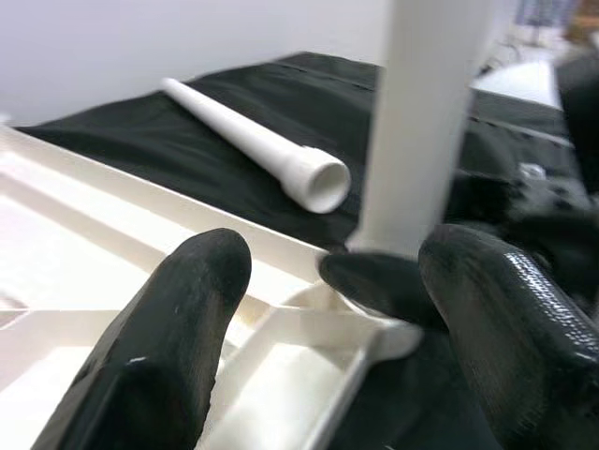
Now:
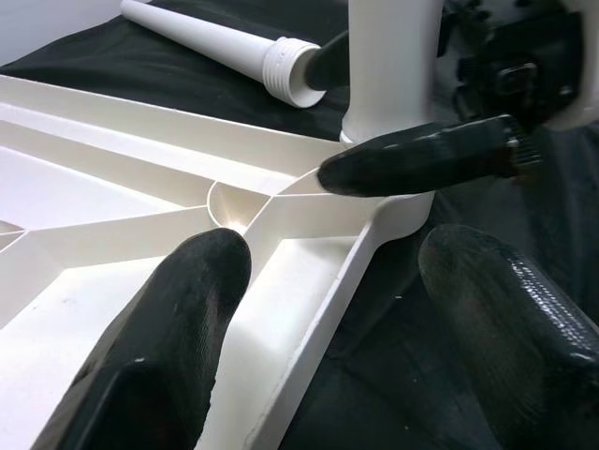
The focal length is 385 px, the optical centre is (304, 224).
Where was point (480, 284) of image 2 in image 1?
on the gripper
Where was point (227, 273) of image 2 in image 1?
on the gripper
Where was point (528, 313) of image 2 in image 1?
on the gripper
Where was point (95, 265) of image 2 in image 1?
hidden
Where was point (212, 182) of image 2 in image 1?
hidden
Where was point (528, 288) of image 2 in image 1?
on the gripper
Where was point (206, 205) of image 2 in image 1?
hidden
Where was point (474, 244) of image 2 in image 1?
on the gripper
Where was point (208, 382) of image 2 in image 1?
on the gripper
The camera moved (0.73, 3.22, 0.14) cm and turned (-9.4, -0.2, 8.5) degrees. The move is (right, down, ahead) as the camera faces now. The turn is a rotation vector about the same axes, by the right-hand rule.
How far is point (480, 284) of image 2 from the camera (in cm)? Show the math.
In image 1: it moves with the camera, so can't triangulate
Estimated depth ≈ 7.3 cm
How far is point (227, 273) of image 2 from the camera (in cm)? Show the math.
In image 1: it moves with the camera, so can't triangulate
Estimated depth ≈ 8.7 cm
